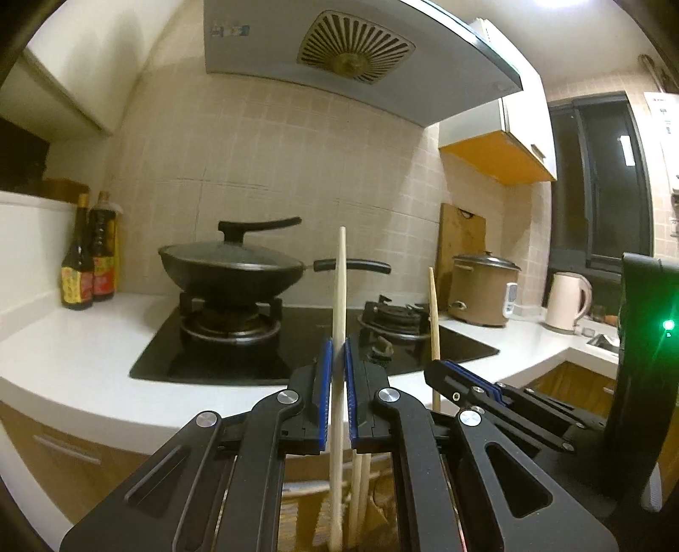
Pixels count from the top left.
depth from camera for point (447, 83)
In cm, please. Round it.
Estimated at 60 centimetres.
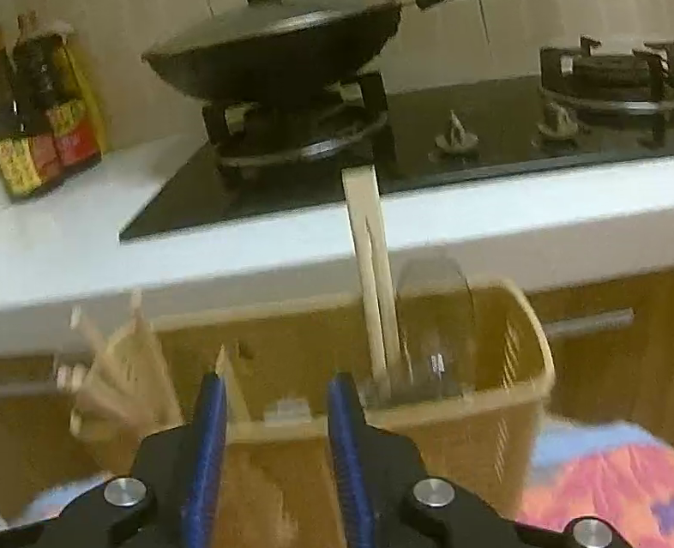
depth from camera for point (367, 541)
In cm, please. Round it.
Estimated at 7 centimetres.
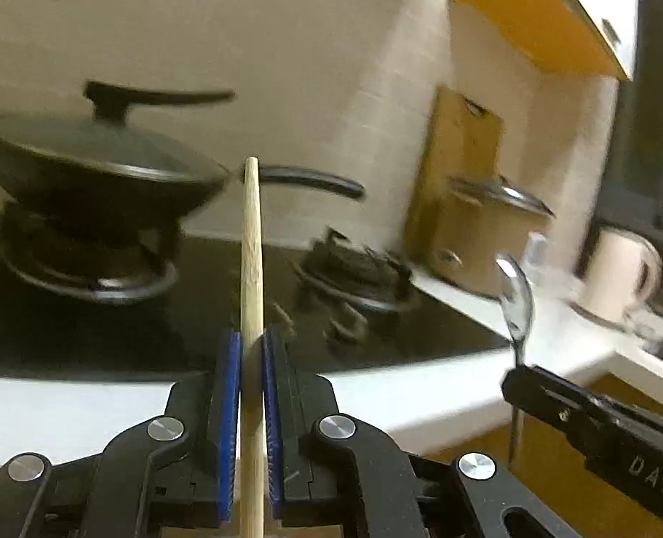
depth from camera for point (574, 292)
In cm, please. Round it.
Estimated at 135 centimetres.
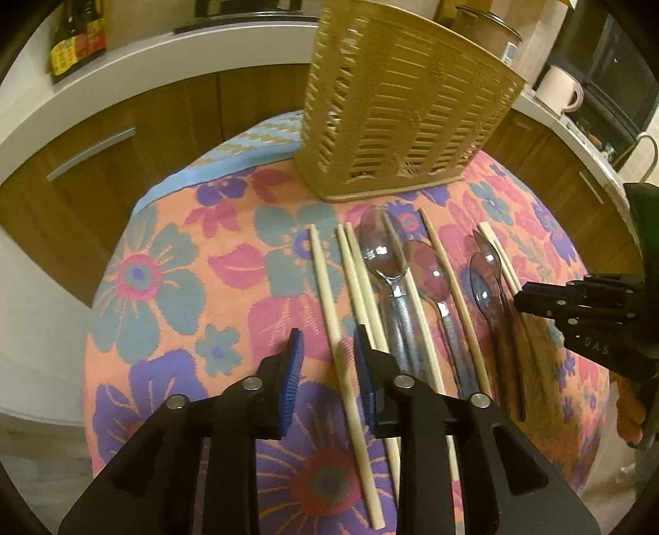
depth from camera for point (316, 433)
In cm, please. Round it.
Estimated at 11 centimetres.
